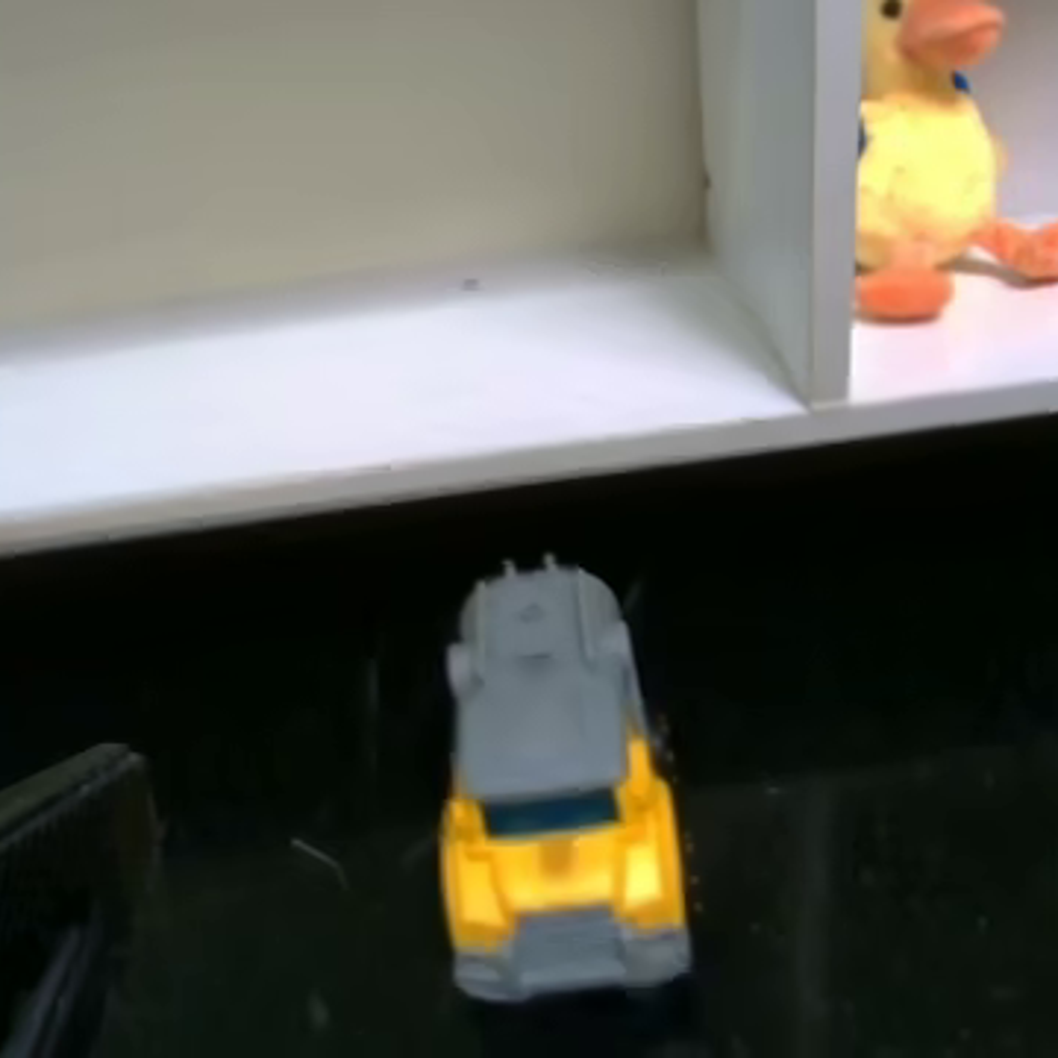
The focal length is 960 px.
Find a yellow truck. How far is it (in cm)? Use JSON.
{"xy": [562, 856], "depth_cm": 22.1}
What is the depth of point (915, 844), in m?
0.269
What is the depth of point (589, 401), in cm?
31.5
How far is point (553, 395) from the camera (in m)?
0.323
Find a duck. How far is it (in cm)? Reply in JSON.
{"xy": [927, 218], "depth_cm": 33.9}
